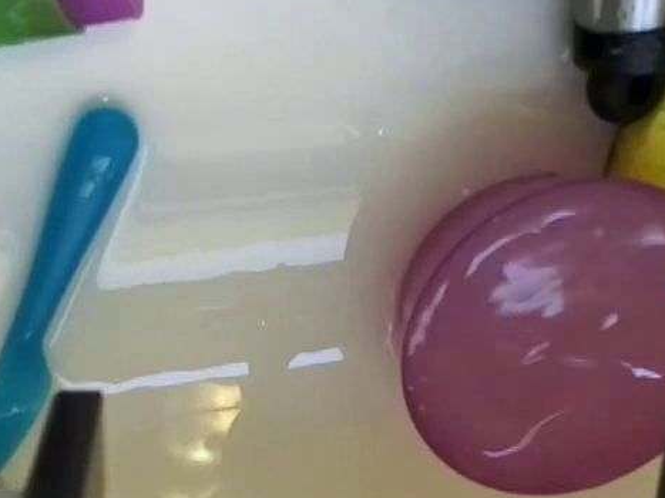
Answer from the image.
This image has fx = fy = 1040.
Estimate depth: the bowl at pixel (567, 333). 36.8 cm.
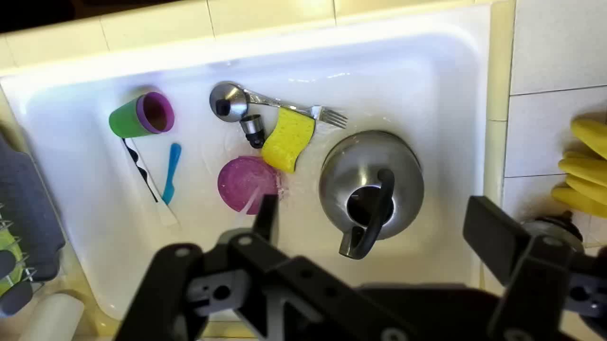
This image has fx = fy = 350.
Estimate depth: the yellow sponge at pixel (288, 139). 65.5 cm.
